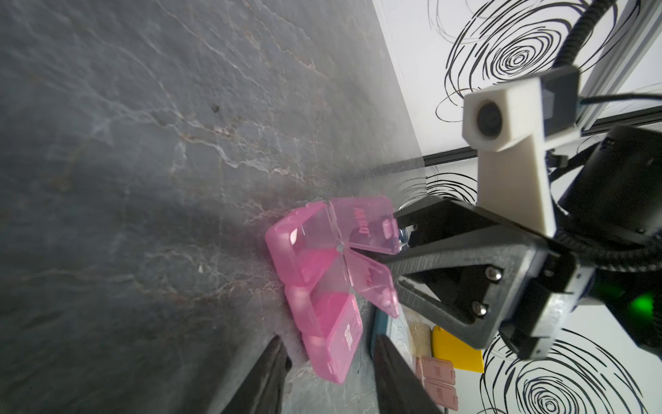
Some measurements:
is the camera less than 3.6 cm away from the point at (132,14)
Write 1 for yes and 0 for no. 0
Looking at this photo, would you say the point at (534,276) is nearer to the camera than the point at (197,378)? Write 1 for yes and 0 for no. 0
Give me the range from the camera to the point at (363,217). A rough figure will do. 12 cm
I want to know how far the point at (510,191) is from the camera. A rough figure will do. 15 cm
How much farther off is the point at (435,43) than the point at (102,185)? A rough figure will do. 41 cm
